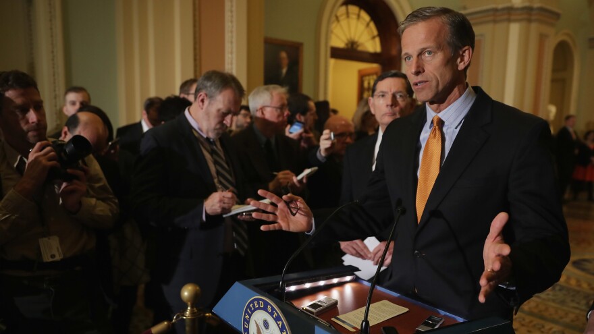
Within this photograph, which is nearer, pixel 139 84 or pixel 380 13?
pixel 139 84

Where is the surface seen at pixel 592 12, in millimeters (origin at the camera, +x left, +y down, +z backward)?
(-7994, -4184, -11672)

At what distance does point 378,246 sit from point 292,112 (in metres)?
2.01

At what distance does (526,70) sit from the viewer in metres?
8.48

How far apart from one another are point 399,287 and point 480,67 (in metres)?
8.57

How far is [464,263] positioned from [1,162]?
180 cm

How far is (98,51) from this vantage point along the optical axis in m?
5.36

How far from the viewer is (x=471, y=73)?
9.00 m

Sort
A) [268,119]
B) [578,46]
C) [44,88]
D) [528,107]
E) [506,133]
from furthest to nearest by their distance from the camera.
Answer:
1. [578,46]
2. [528,107]
3. [44,88]
4. [268,119]
5. [506,133]

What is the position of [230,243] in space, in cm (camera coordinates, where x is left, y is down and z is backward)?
(35, 41, -228)

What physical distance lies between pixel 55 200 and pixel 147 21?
12.4 feet

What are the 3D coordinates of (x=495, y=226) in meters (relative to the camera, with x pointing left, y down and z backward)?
(-0.47, 0.14, -1.02)

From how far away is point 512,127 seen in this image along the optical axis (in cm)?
125

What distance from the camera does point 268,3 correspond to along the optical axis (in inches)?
269

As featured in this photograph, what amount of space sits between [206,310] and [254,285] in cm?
18

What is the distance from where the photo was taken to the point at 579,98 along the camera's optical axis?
12000 mm

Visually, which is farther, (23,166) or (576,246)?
(576,246)

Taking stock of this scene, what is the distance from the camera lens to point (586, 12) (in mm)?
11672

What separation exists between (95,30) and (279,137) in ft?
11.5

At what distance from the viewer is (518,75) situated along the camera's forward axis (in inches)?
332

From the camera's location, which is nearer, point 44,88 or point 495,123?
point 495,123

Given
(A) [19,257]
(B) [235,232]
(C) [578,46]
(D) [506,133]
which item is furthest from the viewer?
(C) [578,46]

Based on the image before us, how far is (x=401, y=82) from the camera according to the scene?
235 centimetres
